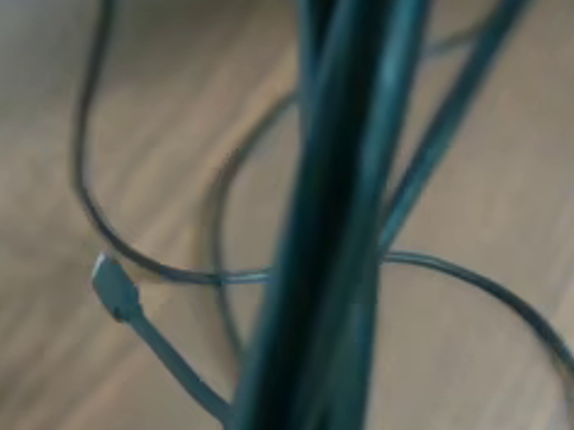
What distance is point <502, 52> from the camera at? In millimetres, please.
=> Approximately 430 mm.
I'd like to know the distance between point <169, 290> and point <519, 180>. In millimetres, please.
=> It's about 174 mm.
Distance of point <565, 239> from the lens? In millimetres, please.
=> Around 374 mm.
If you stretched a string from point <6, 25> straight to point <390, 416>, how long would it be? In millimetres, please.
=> approx 296 mm
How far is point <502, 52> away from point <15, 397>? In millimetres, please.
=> Just about 298 mm.
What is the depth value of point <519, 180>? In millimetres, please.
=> Estimated at 390 mm.
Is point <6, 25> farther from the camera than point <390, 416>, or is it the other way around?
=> Point <6, 25> is the more distant one.
